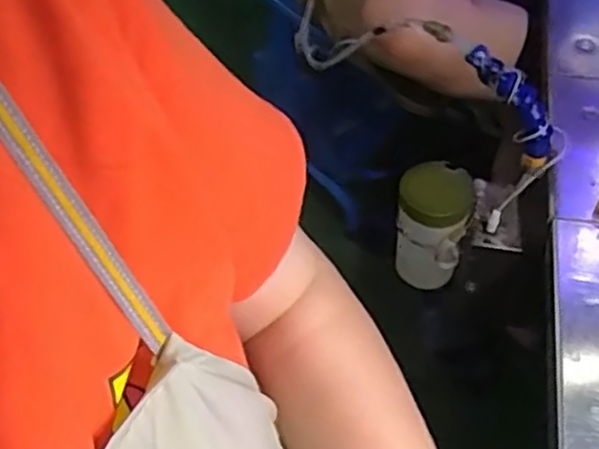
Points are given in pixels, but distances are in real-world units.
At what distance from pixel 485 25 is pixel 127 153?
69.8 cm

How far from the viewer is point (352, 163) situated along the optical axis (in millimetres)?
1531

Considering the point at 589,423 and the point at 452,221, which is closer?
the point at 589,423

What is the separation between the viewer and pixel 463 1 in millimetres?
839

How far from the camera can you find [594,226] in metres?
0.667

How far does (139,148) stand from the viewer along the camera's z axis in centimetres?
22.8

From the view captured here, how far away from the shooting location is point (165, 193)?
24.0 cm

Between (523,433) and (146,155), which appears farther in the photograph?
(523,433)

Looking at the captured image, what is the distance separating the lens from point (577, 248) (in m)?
0.664

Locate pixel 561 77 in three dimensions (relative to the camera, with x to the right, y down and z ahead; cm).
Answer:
(28.4, -15.9, 78.7)

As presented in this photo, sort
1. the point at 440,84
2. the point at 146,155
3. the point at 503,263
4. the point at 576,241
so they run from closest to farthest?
the point at 146,155, the point at 576,241, the point at 503,263, the point at 440,84

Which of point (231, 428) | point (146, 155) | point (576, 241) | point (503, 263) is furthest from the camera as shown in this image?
point (503, 263)

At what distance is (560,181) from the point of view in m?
0.694

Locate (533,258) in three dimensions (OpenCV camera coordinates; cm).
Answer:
(23.4, 3.4, 72.5)

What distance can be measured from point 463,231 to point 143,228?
1.836 ft

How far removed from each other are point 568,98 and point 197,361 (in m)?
0.624

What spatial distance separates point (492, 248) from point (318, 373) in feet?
1.382

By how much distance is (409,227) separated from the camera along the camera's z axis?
0.769 meters

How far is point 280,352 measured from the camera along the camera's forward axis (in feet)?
1.213

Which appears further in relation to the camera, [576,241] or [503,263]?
[503,263]

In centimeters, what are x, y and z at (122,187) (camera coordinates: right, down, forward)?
(-5.6, -1.2, 22.9)

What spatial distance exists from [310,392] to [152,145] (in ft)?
0.576

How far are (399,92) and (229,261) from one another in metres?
0.743
